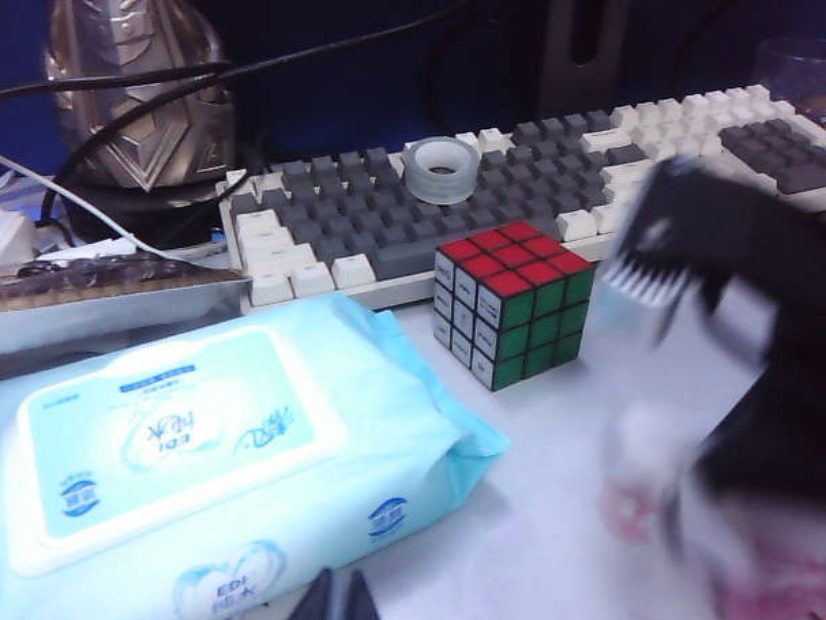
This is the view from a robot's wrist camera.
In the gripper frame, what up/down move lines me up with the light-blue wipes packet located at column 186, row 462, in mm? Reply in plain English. For the arm to point straight at the light-blue wipes packet located at column 186, row 462, its up/down shift in the gripper frame is 60 mm down.
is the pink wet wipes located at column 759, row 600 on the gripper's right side yes
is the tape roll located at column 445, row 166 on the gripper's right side yes
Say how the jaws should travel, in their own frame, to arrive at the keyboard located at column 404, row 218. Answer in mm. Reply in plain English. In the end effector's own frame, reaching the keyboard located at column 404, row 218 takes a move of 8 mm right, 45 mm down and 299 mm forward.
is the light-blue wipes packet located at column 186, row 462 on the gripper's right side no
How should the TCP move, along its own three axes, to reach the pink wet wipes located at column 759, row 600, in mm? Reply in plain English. The fingertips will meet the pink wet wipes located at column 759, row 600 after a gripper-frame move of 135 mm right, 112 mm down and 82 mm forward.
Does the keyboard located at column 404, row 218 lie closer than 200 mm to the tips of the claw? no
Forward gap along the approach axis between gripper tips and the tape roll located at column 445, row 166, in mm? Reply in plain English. The forward offset of the tape roll located at column 445, row 166 from the gripper's fingertips along the gripper's axis is 347 mm.
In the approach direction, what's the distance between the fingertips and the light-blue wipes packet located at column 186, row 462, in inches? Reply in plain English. Moving straight along its axis, the tool tip reaches the level of the light-blue wipes packet located at column 186, row 462 after 3.7 in.
